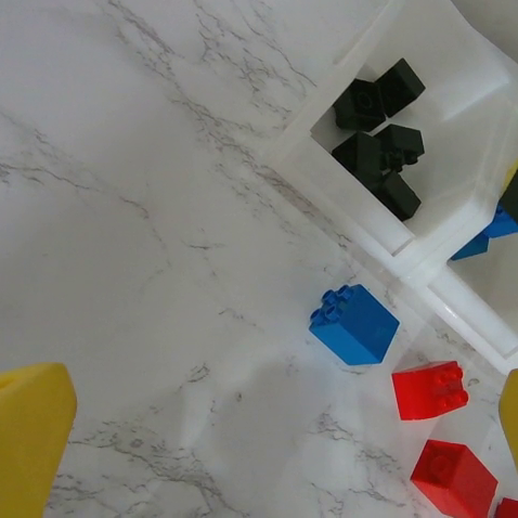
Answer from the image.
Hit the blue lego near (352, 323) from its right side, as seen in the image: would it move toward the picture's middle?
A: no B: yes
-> B: yes
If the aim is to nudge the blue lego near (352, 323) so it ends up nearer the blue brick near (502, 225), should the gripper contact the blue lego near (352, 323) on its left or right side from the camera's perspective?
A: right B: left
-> B: left
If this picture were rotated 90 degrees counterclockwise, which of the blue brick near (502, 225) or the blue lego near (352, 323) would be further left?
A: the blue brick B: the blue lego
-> A: the blue brick
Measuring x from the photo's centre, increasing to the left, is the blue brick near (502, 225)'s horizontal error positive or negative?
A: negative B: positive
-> A: negative
